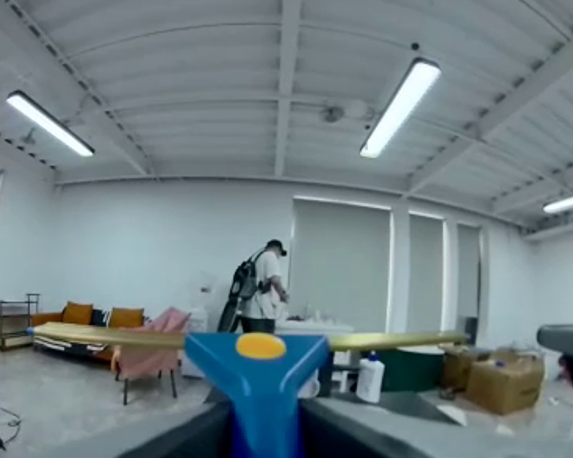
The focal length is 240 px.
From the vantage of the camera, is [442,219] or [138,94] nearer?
[138,94]

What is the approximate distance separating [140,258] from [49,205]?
82.35 inches

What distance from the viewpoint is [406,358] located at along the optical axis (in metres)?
2.38

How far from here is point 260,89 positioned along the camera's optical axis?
2128 mm

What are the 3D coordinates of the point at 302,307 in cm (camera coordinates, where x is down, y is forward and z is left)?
(109.5, 322.1, -24.9)

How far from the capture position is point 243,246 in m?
3.29

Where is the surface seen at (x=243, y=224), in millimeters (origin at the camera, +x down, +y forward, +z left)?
(-78, 3377, 607)

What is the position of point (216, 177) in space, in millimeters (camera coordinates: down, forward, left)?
(-803, 3531, 1026)

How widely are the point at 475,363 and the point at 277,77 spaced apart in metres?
3.74

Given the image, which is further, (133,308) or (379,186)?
(379,186)

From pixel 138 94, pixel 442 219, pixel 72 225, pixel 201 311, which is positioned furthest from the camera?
pixel 442 219

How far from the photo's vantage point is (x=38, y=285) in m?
2.58

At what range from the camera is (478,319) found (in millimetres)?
3498

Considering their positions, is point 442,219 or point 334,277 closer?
point 334,277

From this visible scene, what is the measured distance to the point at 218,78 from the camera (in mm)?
1973

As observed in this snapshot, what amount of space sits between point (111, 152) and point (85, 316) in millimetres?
2423

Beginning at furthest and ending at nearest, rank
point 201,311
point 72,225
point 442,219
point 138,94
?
1. point 442,219
2. point 72,225
3. point 201,311
4. point 138,94

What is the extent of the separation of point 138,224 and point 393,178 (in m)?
3.86

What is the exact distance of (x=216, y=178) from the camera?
3529mm

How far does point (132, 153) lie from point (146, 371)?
2.65 meters

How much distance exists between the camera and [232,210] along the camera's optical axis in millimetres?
3418

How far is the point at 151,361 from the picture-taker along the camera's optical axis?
1.73m

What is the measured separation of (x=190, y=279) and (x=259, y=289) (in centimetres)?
130.5
